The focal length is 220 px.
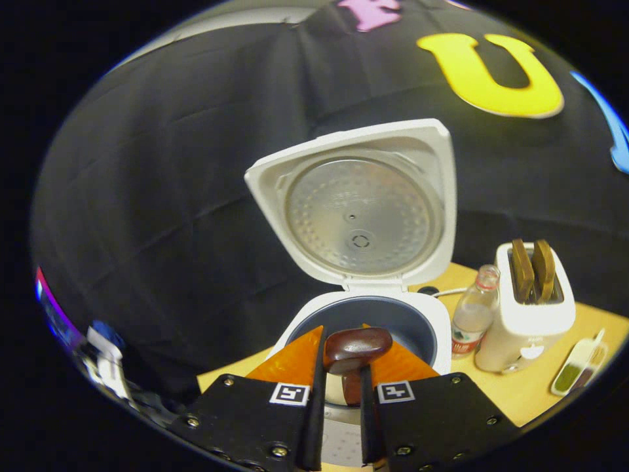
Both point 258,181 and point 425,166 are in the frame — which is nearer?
point 425,166

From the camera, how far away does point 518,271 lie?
17.4cm

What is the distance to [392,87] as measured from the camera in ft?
1.30

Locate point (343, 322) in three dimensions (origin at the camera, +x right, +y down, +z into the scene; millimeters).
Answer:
(37, 133, 265)

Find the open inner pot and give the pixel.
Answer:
(379,320)

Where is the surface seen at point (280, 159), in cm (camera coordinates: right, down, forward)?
(-3.4, -8.3, 19.1)

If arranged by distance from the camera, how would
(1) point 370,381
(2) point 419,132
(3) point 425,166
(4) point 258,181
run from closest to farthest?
(1) point 370,381, (2) point 419,132, (3) point 425,166, (4) point 258,181

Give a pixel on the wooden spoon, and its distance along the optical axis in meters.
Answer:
[356,348], 0.087 meters

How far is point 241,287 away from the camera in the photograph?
730 mm

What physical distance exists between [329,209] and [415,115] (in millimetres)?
421

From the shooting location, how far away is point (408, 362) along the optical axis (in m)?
0.08

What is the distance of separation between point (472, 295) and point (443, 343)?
7.0cm

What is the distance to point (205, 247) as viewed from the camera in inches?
25.29

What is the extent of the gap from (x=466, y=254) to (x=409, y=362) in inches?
20.81

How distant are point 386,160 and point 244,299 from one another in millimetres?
754

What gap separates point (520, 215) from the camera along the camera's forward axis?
0.972 feet

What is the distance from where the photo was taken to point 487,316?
169 mm

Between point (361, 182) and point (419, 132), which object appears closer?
point (419, 132)

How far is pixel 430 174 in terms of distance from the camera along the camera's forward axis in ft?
0.50
